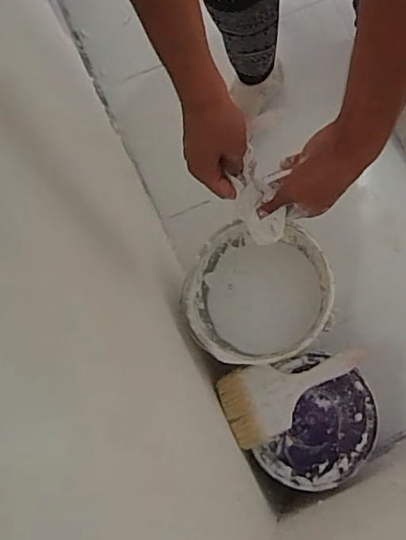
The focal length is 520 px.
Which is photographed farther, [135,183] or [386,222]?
[135,183]

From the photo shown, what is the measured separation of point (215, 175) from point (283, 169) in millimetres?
95

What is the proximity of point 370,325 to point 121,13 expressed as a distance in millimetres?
792

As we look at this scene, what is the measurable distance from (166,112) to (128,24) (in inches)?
7.96

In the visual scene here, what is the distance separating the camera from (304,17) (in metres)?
1.086

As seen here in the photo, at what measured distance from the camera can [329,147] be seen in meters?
0.473

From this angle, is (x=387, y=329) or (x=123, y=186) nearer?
(x=387, y=329)

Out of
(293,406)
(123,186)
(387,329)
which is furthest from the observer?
(123,186)

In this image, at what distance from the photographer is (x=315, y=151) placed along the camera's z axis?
1.596 ft

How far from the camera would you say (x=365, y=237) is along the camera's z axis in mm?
898

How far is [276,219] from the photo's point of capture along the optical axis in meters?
0.551

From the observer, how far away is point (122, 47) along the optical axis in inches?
43.26

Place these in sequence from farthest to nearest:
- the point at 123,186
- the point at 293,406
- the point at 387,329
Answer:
1. the point at 123,186
2. the point at 387,329
3. the point at 293,406

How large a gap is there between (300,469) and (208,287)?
10.86 inches

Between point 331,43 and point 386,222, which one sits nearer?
point 386,222

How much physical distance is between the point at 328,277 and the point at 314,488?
0.275 meters

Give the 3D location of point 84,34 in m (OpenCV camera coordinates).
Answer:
(-0.235, -0.491, 1.135)

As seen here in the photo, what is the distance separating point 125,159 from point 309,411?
0.590 meters

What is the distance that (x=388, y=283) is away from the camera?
0.883 m

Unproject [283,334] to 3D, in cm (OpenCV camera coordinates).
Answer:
(13.0, 10.2, 80.9)

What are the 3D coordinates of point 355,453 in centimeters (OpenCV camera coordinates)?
(20.2, 24.1, 66.5)

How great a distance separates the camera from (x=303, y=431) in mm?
689

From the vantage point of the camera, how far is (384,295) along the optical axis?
2.892 feet
